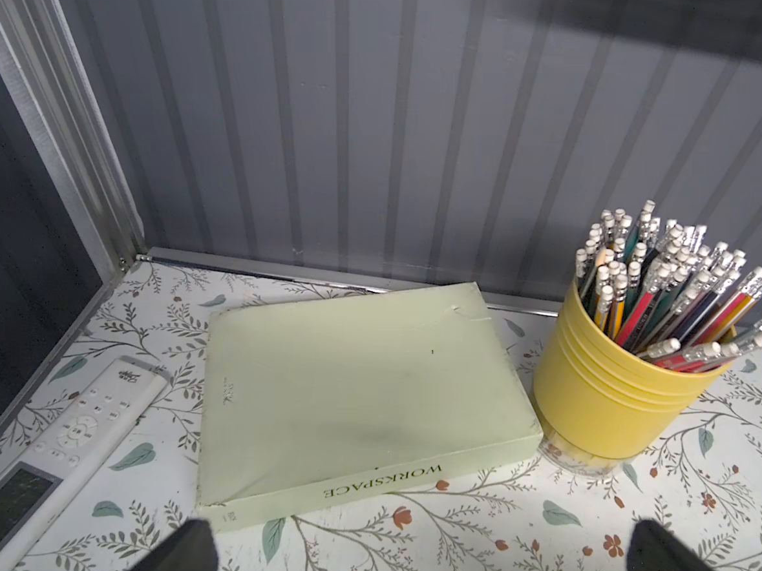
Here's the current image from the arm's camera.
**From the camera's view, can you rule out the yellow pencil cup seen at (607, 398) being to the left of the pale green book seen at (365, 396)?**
yes

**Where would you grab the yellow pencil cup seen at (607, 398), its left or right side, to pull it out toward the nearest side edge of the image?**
right

